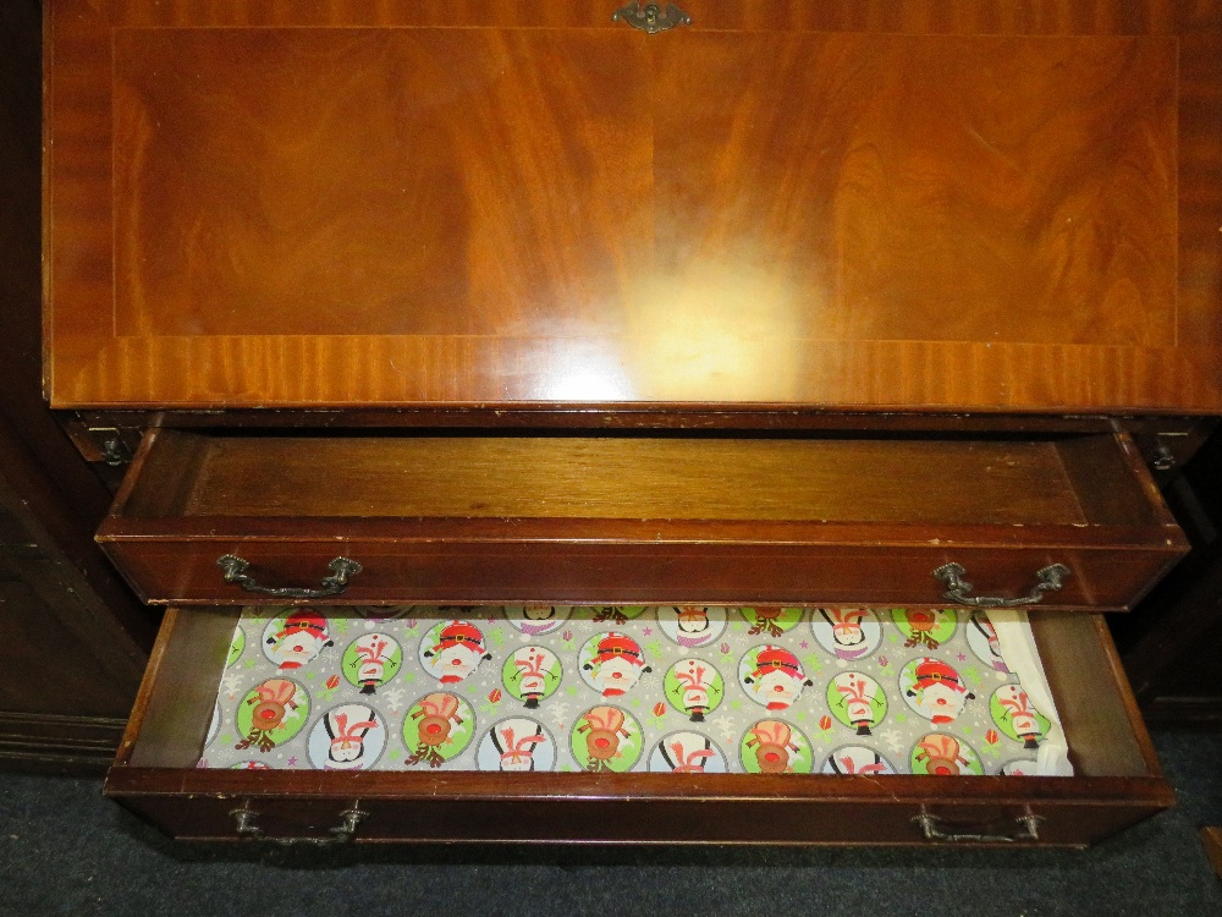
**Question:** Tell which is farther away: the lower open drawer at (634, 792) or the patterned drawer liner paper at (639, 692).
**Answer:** That's the patterned drawer liner paper.

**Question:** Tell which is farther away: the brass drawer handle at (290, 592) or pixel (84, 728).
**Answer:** That's pixel (84, 728).

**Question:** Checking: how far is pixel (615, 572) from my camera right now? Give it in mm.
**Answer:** Roughly 679 millimeters.

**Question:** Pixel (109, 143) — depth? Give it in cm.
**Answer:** 69.6 centimeters from the camera.

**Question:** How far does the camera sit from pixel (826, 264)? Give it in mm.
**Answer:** Depth: 698 millimeters.

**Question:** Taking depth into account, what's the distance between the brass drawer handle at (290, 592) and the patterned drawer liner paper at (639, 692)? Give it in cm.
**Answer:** Estimated: 27.6 centimeters.

